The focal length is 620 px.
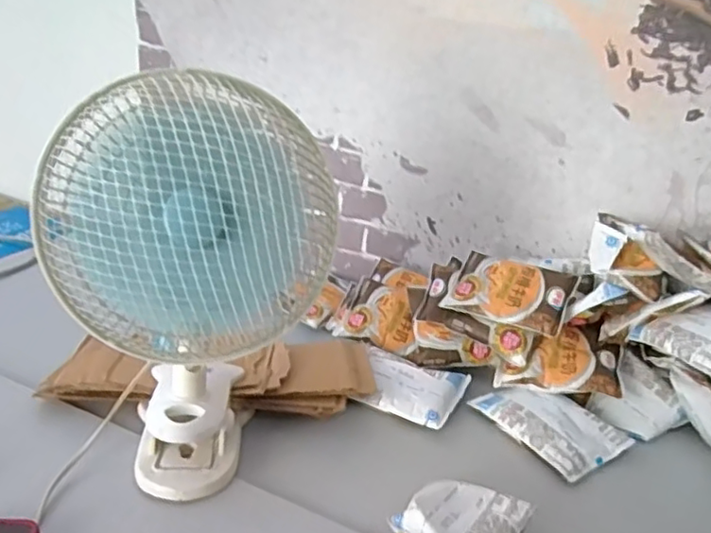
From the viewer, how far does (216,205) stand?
1.384 ft

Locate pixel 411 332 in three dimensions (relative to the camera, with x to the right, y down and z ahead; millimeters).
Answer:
(67, 78, 737)

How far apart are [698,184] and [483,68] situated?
270 millimetres

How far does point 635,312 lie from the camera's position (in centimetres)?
66.9

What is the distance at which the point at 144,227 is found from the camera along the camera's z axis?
0.413 metres

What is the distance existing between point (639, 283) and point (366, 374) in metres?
0.297

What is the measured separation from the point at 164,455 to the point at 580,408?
0.407 meters

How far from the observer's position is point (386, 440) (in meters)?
0.610

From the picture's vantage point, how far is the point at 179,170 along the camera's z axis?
1.360ft

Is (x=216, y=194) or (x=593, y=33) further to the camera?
(x=593, y=33)

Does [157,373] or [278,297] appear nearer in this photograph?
[278,297]

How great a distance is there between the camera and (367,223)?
0.870 m

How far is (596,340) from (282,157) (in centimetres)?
43.0

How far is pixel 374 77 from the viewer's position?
795mm

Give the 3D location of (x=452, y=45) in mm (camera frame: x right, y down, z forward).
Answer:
(115, -262, 739)

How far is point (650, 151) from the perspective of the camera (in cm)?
68.4

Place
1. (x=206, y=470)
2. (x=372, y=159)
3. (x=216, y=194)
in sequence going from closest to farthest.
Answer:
1. (x=216, y=194)
2. (x=206, y=470)
3. (x=372, y=159)

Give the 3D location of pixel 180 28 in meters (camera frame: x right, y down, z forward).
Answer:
(-0.250, -0.339, 0.888)

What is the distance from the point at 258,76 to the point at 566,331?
0.530 metres

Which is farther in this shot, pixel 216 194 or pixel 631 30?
pixel 631 30

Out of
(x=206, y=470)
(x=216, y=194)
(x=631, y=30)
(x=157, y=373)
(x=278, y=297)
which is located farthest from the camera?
(x=631, y=30)

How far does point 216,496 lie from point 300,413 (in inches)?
4.64

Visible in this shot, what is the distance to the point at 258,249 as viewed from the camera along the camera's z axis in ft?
1.444
